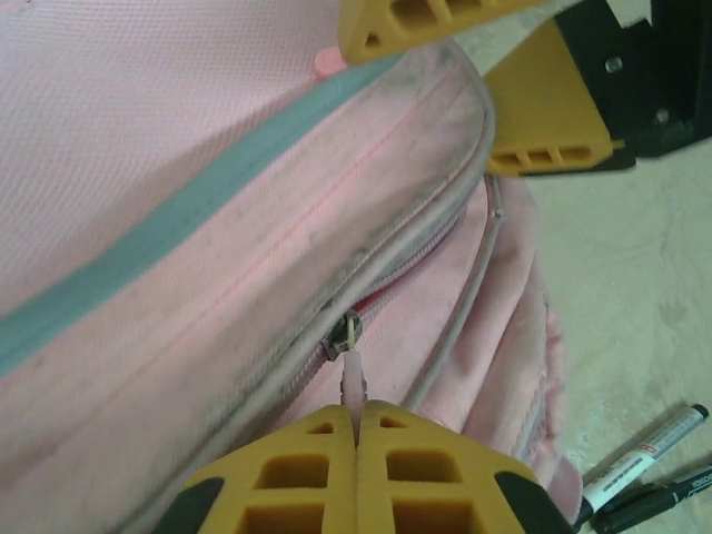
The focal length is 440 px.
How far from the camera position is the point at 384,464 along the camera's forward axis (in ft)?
0.219

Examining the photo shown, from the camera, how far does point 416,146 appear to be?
0.132 m

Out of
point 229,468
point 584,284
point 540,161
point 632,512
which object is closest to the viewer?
point 229,468

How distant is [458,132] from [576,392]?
17.5cm

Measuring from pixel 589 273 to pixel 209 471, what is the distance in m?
0.264

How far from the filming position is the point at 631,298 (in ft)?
0.883

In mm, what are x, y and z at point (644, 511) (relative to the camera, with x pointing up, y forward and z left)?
(-123, 214, -146)

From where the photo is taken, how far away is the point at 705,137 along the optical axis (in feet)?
0.425

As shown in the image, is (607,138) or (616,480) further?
(616,480)

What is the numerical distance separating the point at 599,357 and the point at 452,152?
18.4 cm

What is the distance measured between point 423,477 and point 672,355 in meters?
0.264

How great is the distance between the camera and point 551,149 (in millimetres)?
148

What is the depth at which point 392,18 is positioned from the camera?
0.345 feet

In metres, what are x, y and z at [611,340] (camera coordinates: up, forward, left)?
(-0.045, 0.254, -0.153)

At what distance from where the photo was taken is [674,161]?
327 mm

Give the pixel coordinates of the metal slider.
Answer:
(343, 334)

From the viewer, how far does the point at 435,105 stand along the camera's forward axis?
0.133m

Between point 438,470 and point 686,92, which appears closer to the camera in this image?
point 438,470
